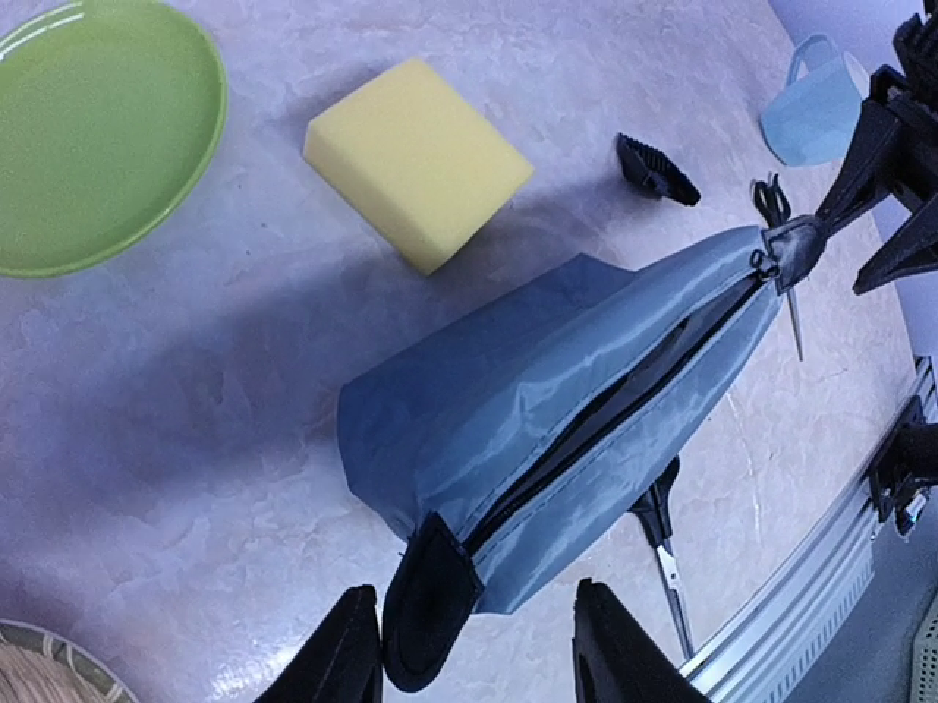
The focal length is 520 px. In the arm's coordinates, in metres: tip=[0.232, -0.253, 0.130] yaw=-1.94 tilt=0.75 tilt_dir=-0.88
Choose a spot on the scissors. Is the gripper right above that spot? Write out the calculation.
Scissors: pixel (770, 201)
Going straight down, the gripper lands at: (450, 592)
Gap right in the picture ≈ 0.333 m
Gap up in the picture ≈ 0.221 m
Picture right, in the arm's axes = (cos(yaw), sin(yaw)) = (cos(-1.94), sin(-1.94)) = (-0.361, -0.933)
Picture up, in the arm's axes = (-sin(yaw), cos(yaw)) = (0.933, -0.361)
Move = gap right × picture right + gap up × picture up = 0.333 × (-0.361, -0.933) + 0.221 × (0.933, -0.361) = (0.086, -0.390) m
Goal = tip + move = (0.232, -0.253) + (0.086, -0.390) = (0.318, -0.643) m
Length of the move = √(0.086² + (-0.390)²) = 0.399 m
Lined up (within 0.02 m)? 0.399 ≥ 0.02, so no
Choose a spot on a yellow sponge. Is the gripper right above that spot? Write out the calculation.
Yellow sponge: pixel (418, 161)
Going straight down, the gripper lands at: (450, 592)
Gap right in the picture ≈ 0.018 m, after correcting for the viewing angle (in raw pixels, the point is left of the landing spot)
Gap up in the picture ≈ 0.152 m
Picture right, in the arm's axes = (cos(yaw), sin(yaw)) = (cos(-1.94), sin(-1.94)) = (-0.361, -0.933)
Picture up, in the arm's axes = (-sin(yaw), cos(yaw)) = (0.933, -0.361)
Move = gap right × picture right + gap up × picture up = 0.018 × (-0.361, -0.933) + 0.152 × (0.933, -0.361) = (0.135, -0.072) m
Goal = tip + move = (0.232, -0.253) + (0.135, -0.072) = (0.367, -0.325) m
Length of the move = √(0.135² + (-0.072)²) = 0.153 m
Lined up (within 0.02 m)? 0.153 ≥ 0.02, so no
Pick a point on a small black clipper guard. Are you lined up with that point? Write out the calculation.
Small black clipper guard: pixel (650, 169)
Going straight down, the gripper lands at: (450, 592)
Gap right in the picture ≈ 0.181 m
Gap up in the picture ≈ 0.202 m
Picture right, in the arm's axes = (cos(yaw), sin(yaw)) = (cos(-1.94), sin(-1.94)) = (-0.361, -0.933)
Picture up, in the arm's axes = (-sin(yaw), cos(yaw)) = (0.933, -0.361)
Move = gap right × picture right + gap up × picture up = 0.181 × (-0.361, -0.933) + 0.202 × (0.933, -0.361) = (0.123, -0.242) m
Goal = tip + move = (0.232, -0.253) + (0.123, -0.242) = (0.355, -0.495) m
Length of the move = √(0.123² + (-0.242)²) = 0.271 m
Lined up (within 0.02 m)? 0.271 ≥ 0.02, so no
